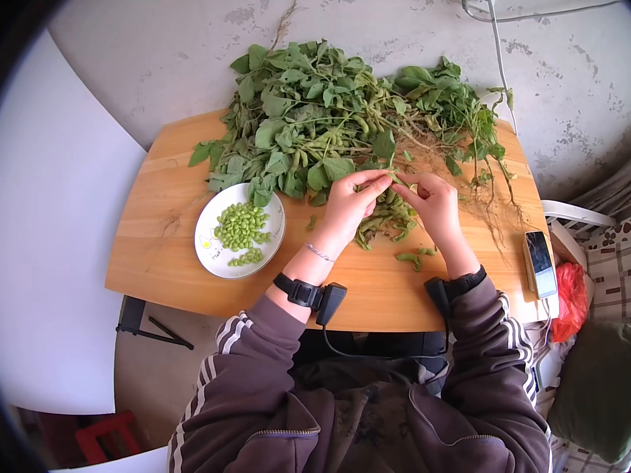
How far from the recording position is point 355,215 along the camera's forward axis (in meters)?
0.365

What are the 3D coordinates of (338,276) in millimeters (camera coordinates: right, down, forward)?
(42, 73, 439)

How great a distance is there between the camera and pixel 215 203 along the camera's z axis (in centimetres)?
49.3

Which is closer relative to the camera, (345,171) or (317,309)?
(317,309)

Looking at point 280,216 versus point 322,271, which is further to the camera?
point 280,216

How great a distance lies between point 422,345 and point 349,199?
393 millimetres

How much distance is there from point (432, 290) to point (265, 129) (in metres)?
0.429

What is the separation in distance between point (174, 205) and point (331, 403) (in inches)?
21.87

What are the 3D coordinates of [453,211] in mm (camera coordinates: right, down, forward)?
(205, -40, 320)

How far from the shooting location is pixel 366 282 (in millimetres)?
425

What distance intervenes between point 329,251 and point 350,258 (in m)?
0.087

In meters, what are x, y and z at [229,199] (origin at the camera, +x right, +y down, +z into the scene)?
(-0.188, -0.080, 0.501)

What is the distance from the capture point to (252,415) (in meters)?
0.217

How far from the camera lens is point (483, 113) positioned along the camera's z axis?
415 mm

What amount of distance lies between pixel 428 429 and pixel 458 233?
0.282 meters

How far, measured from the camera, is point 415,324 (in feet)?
1.260

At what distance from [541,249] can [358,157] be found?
0.463 m

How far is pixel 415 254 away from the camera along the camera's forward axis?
1.366 ft

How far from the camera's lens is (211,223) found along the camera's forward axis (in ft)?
1.618

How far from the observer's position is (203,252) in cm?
45.7

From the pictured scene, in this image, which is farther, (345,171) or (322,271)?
(345,171)
